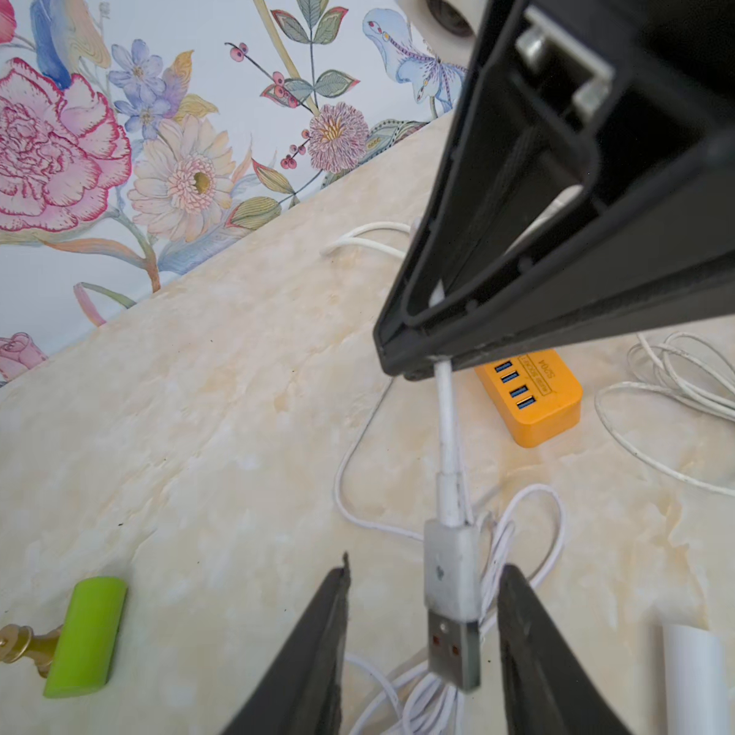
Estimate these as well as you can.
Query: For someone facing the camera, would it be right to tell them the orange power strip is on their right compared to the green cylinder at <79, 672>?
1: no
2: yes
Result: 1
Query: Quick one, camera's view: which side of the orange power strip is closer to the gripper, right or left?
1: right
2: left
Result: 2
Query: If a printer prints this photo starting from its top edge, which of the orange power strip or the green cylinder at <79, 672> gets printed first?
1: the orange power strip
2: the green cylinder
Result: 1
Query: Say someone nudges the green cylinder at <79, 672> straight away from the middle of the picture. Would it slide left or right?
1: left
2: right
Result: 1
